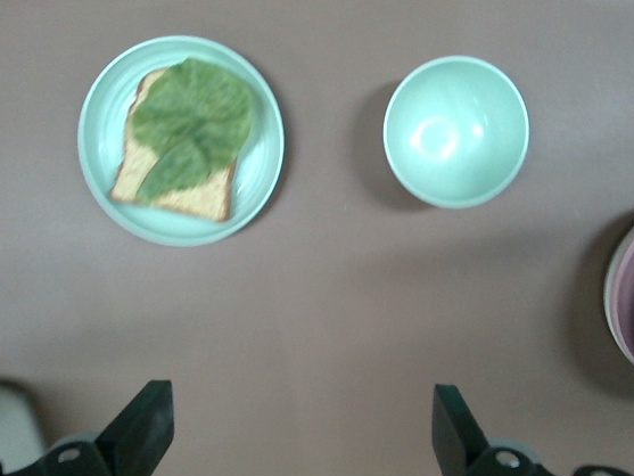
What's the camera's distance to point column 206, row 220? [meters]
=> 0.454 meters
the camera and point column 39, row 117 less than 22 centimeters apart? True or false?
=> false
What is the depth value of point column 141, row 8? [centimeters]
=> 44.5 centimeters
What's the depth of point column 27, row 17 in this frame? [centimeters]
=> 44.7 centimeters
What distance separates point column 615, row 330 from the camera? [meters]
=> 0.448 meters
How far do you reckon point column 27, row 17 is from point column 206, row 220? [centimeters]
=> 26.7 centimeters
